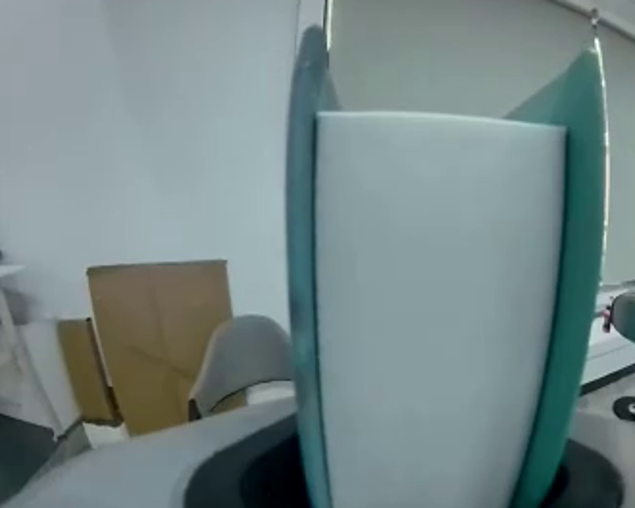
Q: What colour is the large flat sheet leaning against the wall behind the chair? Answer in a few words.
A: Brown
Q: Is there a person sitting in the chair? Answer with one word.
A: No
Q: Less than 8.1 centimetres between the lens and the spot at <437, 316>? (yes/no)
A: yes
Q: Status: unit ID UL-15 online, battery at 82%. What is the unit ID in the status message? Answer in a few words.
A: UL-15
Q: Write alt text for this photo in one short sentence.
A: A pale block stands between two teal gripper fingers in a room with a chair and cardboard.
